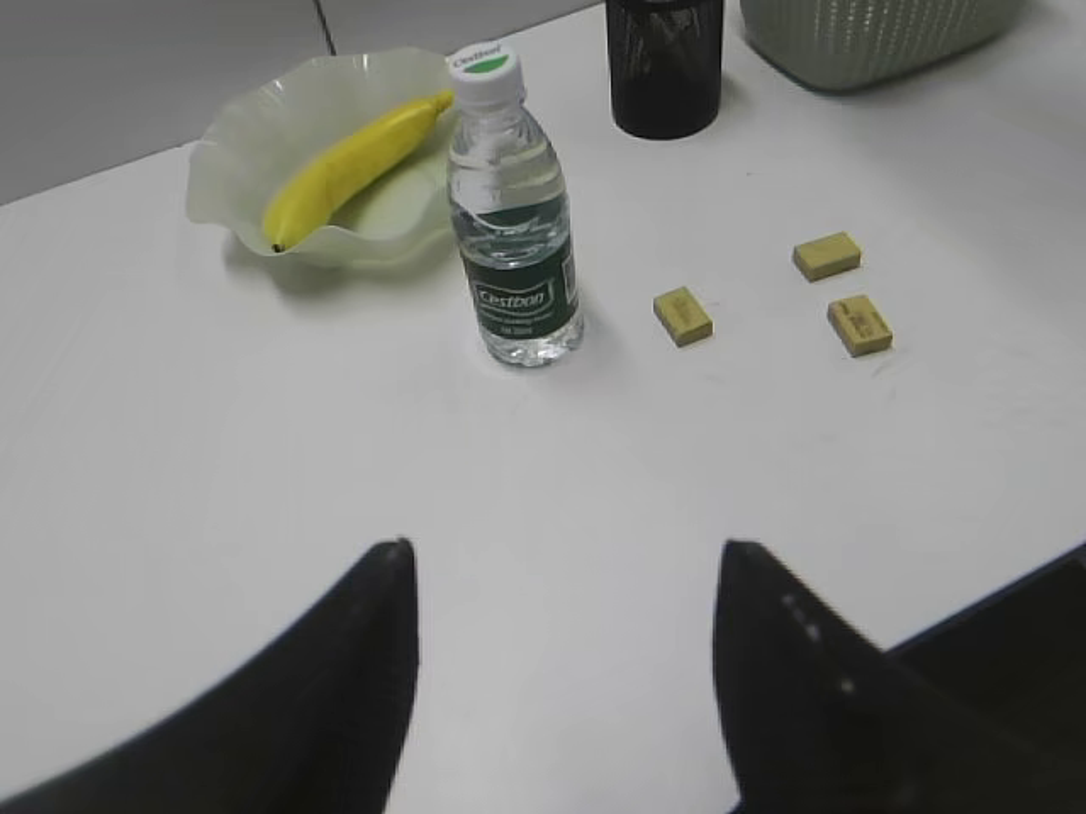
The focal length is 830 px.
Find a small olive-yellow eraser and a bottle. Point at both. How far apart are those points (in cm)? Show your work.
Small olive-yellow eraser: at (832, 255), depth ≈ 47.9 cm
Bottle: at (506, 185), depth ≈ 38.0 cm
Offset across the image ≈ 18.3 cm
Depth offset = 47.9 − 38.0 = 9.9 cm
Total distance = √(offset across the image² + depth offset²) = √(18.3² + 9.9²) = 20.8 cm
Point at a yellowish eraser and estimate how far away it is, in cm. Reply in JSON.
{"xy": [684, 317], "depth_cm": 46.1}
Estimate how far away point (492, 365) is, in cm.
46.9
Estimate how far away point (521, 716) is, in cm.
34.2
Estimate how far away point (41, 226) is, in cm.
60.6
